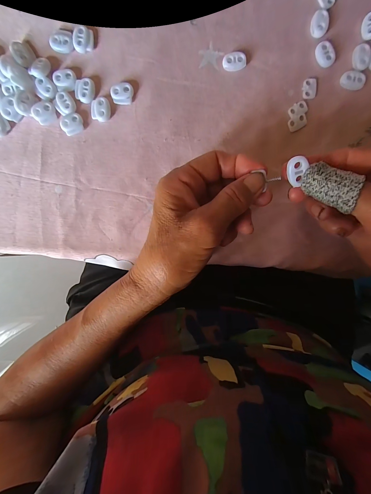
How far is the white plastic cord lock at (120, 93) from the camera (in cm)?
21.9
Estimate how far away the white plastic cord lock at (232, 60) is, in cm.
21.5
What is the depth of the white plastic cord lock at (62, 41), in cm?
21.5
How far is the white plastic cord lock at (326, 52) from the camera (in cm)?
21.3
